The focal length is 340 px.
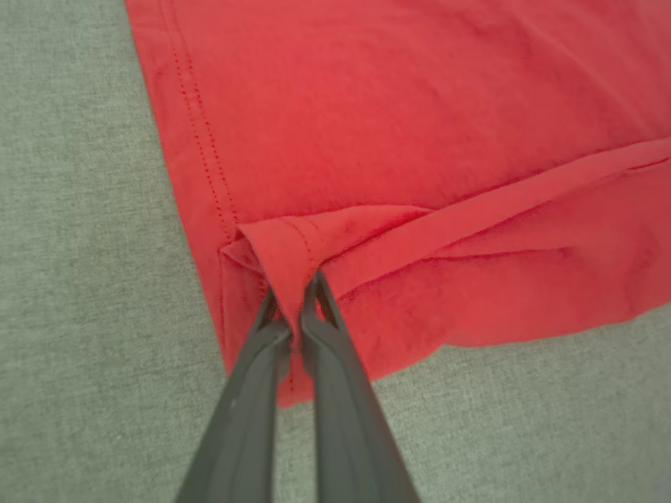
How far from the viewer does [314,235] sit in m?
0.10

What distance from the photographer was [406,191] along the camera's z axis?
13.3cm

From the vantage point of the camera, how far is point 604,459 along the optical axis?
154 millimetres

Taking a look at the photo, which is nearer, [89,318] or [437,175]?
[89,318]

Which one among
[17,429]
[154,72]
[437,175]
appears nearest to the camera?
[17,429]

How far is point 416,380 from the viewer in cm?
12.6

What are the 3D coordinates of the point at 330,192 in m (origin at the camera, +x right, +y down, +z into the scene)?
(-0.002, -0.021, 0.123)

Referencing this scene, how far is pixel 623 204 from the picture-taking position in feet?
0.51

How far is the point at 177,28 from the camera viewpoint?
0.12m

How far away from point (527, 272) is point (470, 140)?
0.06 m

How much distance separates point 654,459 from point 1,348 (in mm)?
268

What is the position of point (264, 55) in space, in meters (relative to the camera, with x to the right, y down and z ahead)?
(-0.027, -0.075, 0.124)

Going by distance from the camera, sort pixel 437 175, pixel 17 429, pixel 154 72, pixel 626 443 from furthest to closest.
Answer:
pixel 626 443 → pixel 437 175 → pixel 154 72 → pixel 17 429

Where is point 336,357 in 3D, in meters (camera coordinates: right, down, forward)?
(0.000, 0.022, 0.071)

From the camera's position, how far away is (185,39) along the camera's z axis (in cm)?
11.6

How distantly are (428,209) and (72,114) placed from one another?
12.8 centimetres

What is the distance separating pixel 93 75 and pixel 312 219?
0.302ft

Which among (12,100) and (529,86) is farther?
(529,86)

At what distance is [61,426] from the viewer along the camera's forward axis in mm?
90

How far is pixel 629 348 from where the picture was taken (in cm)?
16.1

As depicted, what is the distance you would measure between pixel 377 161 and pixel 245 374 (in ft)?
0.31

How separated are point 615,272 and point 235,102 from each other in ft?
0.55

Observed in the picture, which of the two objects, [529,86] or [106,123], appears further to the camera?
[529,86]
